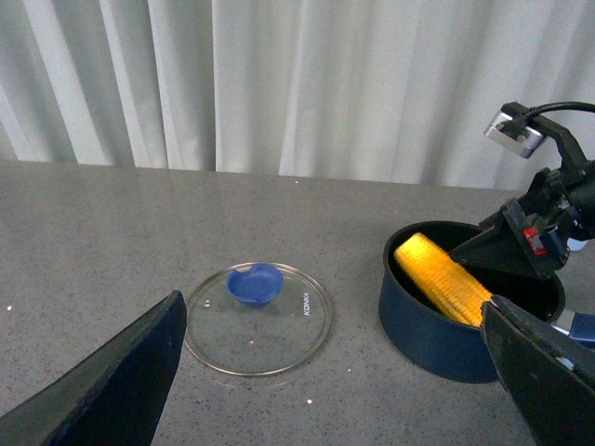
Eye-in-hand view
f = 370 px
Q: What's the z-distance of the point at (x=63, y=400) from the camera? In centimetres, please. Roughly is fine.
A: Roughly 6 cm.
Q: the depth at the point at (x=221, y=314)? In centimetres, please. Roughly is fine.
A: Roughly 42 cm.
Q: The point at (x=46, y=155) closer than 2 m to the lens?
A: Yes.
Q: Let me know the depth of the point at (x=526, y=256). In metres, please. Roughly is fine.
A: Roughly 0.30 m.
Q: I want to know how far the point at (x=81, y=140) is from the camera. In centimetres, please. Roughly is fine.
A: Roughly 76 cm.
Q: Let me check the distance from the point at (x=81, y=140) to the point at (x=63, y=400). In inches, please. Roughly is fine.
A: Roughly 33 in.
